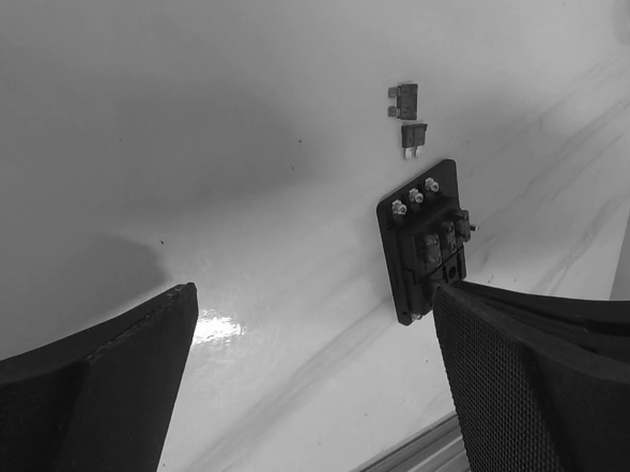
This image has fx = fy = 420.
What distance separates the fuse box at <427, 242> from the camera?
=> Somewhere near 0.23 metres.
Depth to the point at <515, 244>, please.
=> Its depth is about 0.36 metres.
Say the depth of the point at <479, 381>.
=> Estimated at 0.10 metres.
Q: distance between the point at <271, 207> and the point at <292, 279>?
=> Roughly 0.04 metres.
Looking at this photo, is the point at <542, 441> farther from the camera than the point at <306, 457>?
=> no
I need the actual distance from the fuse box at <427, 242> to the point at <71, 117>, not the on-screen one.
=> Roughly 0.18 metres.
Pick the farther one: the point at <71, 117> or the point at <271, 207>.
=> Farther: the point at <271, 207>
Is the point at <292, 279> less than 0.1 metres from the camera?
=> no
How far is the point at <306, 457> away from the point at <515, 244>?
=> Looks like 0.24 metres.
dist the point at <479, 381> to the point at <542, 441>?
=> ~0.03 metres
